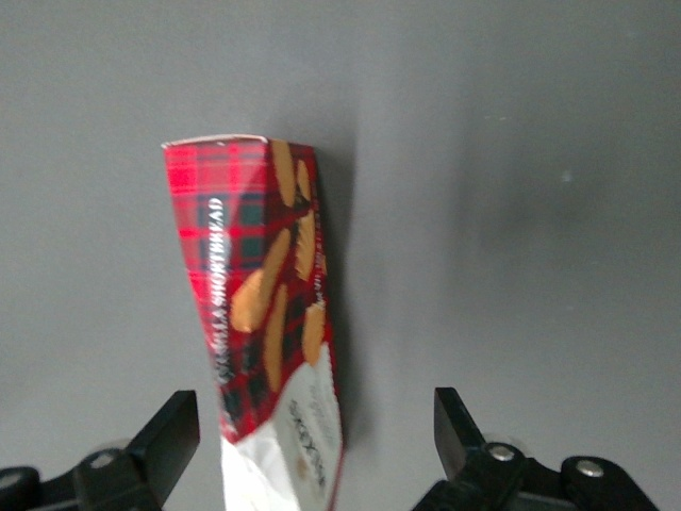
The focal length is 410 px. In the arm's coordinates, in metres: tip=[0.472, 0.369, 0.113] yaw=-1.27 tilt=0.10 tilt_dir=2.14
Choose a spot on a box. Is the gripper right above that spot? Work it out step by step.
Box: at (267, 309)
Where the gripper would land: (340, 306)
Offset right in the picture ≈ -0.023 m
Offset up in the picture ≈ 0.027 m
Picture right, in the arm's axes = (cos(yaw), sin(yaw)) = (cos(-1.27), sin(-1.27)) = (0.296, -0.955)
Picture up, in the arm's axes = (-sin(yaw), cos(yaw)) = (0.955, 0.296)
Move = offset right × picture right + offset up × picture up = -0.023 × (0.296, -0.955) + 0.027 × (0.955, 0.296) = (0.019, 0.030) m
New position = tip + move = (0.472, 0.369) + (0.019, 0.030) = (0.491, 0.399) m
Length of the move = √(0.019² + 0.030²) = 0.036 m
Lined up (within 0.02 m)? 0.036 ≥ 0.02, so no
